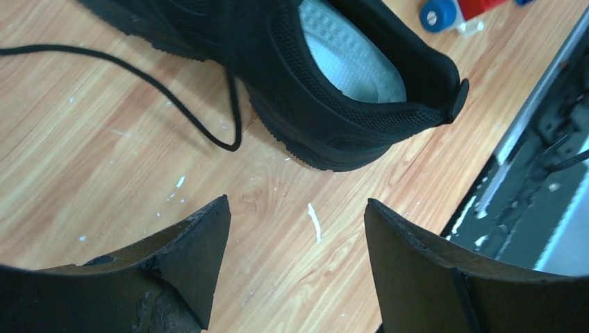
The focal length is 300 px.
Query: Sideways move to line up with the shoe near 321,114, please. Give it in centimetres. Leave out the unit. Use signs: + is right.
Result: 1.3
Query: How far must the end effector move forward until its tips are level with the shoe near 321,114? Give it in centimetres. Leave out the unit.
Result: 3.8
